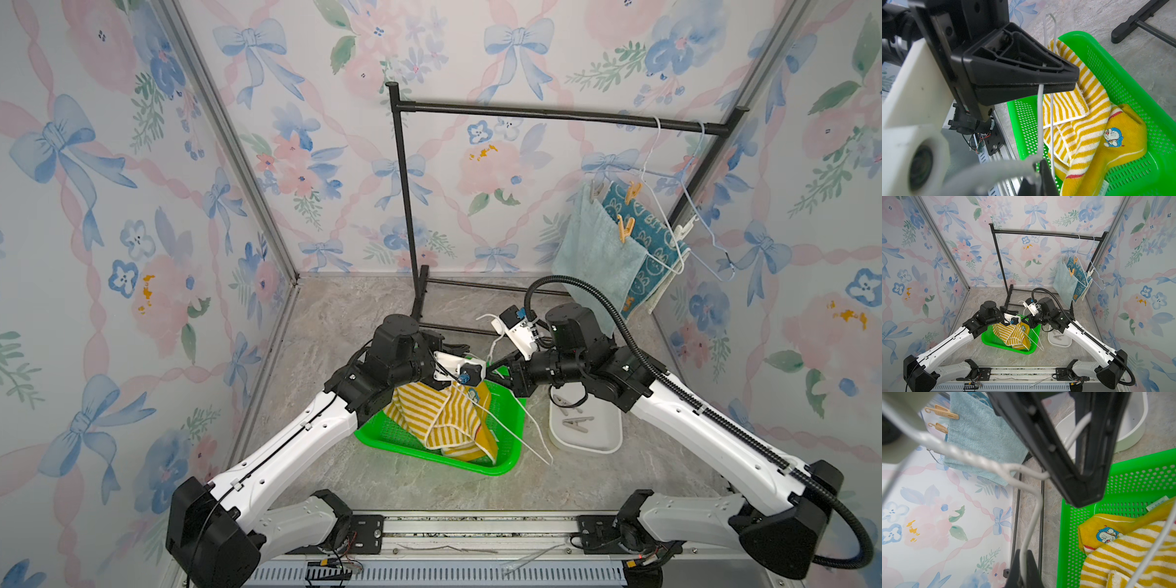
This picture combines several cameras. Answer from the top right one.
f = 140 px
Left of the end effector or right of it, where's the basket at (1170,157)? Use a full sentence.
Measured against the claw, the basket at (1170,157) lies right.
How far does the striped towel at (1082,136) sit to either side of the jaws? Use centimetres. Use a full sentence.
The horizontal offset in the image from the tool tip to the striped towel at (1082,136) is 7.6 centimeters right.
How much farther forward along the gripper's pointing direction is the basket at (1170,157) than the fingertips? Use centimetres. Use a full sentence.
The fingertips would draw level with the basket at (1170,157) after a forward move of 8.9 centimeters.
